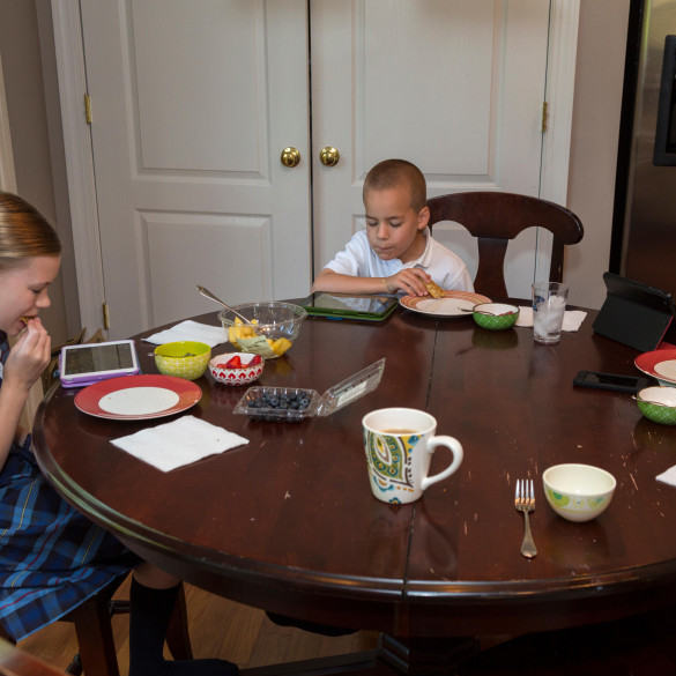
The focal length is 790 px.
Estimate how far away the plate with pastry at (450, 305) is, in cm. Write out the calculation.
Opposite edges: (399, 301), (491, 301)
Real span ≈ 22.8 cm
Span in pixels = 491 - 399 = 92 px
Depth = focal length · real span / span in pixels = 790 · 22.8 / 92 = 195.8 cm
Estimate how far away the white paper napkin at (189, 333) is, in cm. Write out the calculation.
Opposite edges: (143, 339), (225, 342)
Real span ≈ 18.1 cm
Span in pixels = √((225 - 143)² + (342 - 339)²) = 82 px
Depth = focal length · real span / span in pixels = 790 · 18.1 / 82 = 174.4 cm
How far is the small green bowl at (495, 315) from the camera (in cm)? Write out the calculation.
Opposite edges: (472, 313), (518, 318)
Real span ≈ 10.4 cm
Span in pixels = √((518 - 472)² + (318 - 313)²) = 46 px
Depth = focal length · real span / span in pixels = 790 · 10.4 / 46 = 178.6 cm
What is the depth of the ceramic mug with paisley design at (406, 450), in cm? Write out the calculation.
Opposite edges: (365, 455), (463, 455)
Real span ≈ 12.3 cm
Span in pixels = 463 - 365 = 98 px
Depth = focal length · real span / span in pixels = 790 · 12.3 / 98 = 99.2 cm
